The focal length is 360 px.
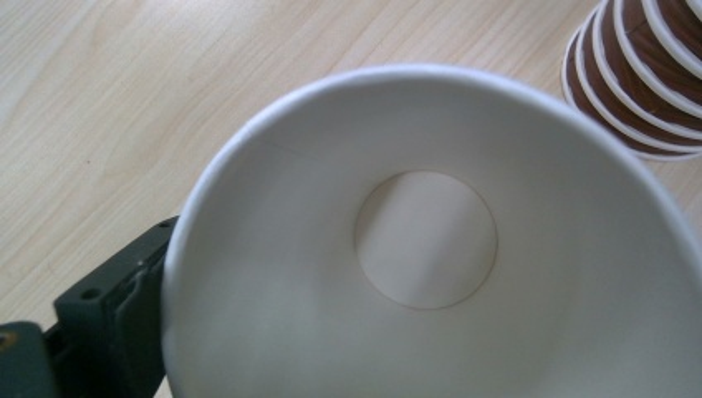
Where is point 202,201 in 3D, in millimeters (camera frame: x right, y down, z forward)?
(-26, 0, 64)

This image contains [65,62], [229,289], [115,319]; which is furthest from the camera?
[65,62]

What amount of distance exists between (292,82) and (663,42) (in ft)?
0.506

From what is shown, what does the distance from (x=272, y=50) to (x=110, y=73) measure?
0.298ft

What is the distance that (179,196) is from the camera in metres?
0.181

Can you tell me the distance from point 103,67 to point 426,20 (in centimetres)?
17.9

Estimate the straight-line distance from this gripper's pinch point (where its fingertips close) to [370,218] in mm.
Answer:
45

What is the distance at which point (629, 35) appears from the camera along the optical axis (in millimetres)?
136

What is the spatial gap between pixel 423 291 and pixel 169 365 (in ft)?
0.325

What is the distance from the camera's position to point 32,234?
0.182 metres

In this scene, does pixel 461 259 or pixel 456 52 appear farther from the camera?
pixel 456 52

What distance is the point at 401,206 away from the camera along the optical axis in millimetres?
158

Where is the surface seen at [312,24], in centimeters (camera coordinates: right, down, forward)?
(-2.2, -9.6, 19.7)

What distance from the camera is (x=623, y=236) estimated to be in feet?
0.206

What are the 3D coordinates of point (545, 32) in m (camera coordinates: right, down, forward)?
(0.102, -0.088, 0.188)

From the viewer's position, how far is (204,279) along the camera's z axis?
7.2 centimetres

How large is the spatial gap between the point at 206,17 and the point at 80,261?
0.477 feet

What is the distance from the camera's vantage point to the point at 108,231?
18.0cm

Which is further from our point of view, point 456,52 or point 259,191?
point 456,52

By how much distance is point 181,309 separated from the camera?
68 millimetres

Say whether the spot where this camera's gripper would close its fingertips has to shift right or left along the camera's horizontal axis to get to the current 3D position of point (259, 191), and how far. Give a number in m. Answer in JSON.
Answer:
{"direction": "left", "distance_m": 0.029}

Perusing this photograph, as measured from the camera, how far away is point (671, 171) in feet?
0.558

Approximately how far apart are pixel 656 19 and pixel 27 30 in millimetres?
303

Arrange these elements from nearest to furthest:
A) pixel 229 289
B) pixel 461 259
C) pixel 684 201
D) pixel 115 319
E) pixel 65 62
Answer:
pixel 115 319 < pixel 229 289 < pixel 461 259 < pixel 684 201 < pixel 65 62

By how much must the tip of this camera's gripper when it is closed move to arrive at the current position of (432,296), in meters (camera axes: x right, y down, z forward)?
(0.022, 0.030, 0.027)

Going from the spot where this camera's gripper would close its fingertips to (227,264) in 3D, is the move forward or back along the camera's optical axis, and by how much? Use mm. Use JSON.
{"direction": "back", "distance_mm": 37}
